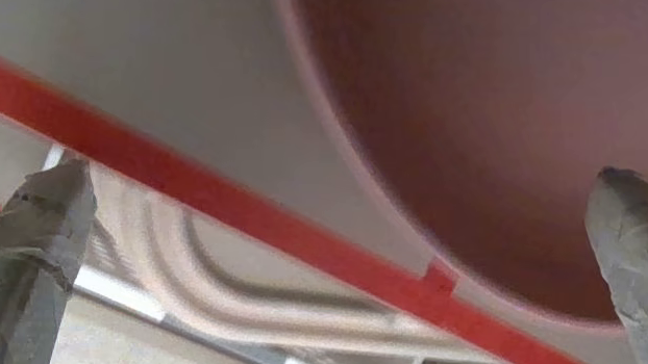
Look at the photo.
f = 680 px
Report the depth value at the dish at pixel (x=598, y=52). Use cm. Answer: 18.5
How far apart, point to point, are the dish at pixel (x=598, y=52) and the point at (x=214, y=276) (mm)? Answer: 143
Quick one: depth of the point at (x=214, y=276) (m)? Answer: 0.242
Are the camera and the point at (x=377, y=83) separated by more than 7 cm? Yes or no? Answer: Yes.
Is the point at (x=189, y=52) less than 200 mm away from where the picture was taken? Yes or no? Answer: Yes.
